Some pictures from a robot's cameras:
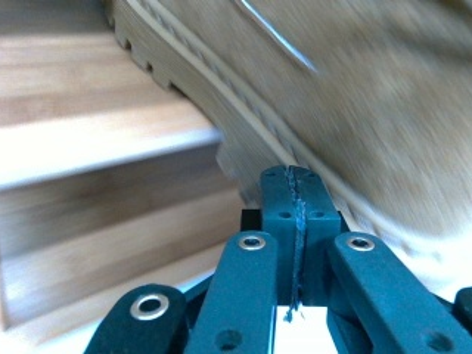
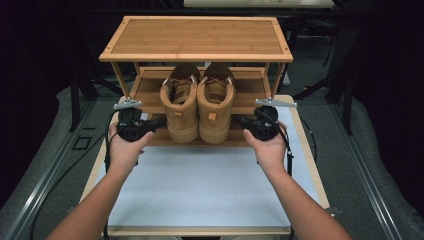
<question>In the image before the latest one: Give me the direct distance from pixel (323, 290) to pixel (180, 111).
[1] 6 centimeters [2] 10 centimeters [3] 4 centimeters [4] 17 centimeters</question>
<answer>2</answer>
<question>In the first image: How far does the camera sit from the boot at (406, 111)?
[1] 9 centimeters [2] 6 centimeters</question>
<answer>1</answer>
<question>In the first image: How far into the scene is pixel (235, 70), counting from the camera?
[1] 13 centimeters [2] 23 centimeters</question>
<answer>1</answer>
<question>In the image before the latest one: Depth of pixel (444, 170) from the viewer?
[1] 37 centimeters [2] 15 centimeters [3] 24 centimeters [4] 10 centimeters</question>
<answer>4</answer>
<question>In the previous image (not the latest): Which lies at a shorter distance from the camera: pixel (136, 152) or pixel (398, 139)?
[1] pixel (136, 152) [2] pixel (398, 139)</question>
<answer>2</answer>
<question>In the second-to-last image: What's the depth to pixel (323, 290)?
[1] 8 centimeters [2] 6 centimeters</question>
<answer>1</answer>
